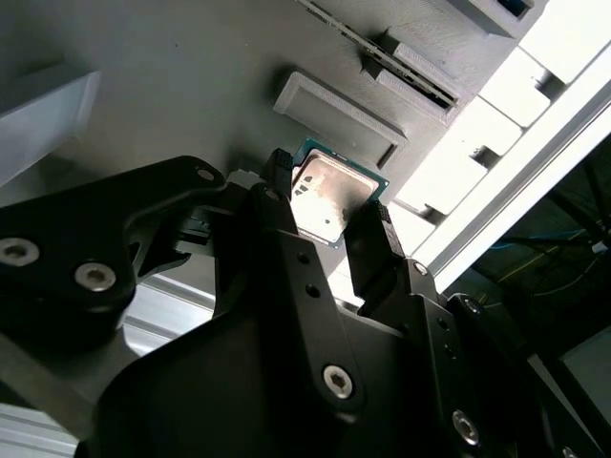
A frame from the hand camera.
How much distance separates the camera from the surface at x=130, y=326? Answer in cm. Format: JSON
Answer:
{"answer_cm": 24.7}
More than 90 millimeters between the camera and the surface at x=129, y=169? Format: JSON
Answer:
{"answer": true}
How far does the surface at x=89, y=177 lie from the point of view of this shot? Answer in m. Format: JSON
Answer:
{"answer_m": 0.179}
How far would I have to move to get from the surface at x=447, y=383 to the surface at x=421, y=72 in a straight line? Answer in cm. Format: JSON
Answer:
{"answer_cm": 10.8}
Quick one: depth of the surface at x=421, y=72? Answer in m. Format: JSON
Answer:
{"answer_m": 0.137}
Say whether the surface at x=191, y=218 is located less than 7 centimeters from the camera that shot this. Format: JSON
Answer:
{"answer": false}
